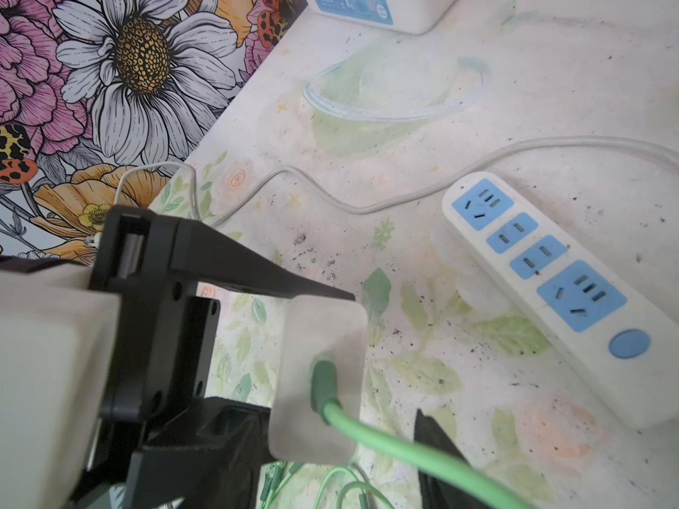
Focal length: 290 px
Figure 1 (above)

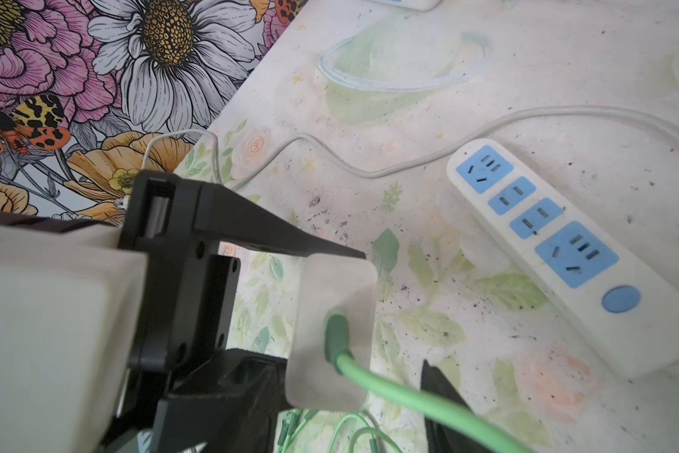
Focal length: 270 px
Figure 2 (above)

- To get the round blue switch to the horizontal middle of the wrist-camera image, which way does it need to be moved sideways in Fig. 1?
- Left.
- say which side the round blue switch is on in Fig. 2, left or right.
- Right.
